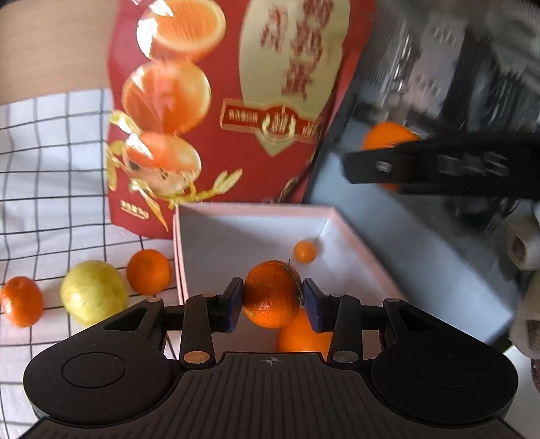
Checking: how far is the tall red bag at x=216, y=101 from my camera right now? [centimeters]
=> Approximately 20.7 cm.
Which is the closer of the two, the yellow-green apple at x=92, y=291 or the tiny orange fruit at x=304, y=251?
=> The yellow-green apple.
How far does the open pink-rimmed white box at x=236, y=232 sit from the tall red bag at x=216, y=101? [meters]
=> Approximately 0.142 m.
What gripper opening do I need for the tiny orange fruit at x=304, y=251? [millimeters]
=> Approximately 30 mm.
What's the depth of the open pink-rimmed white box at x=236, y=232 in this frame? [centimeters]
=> Approximately 28.2 cm.
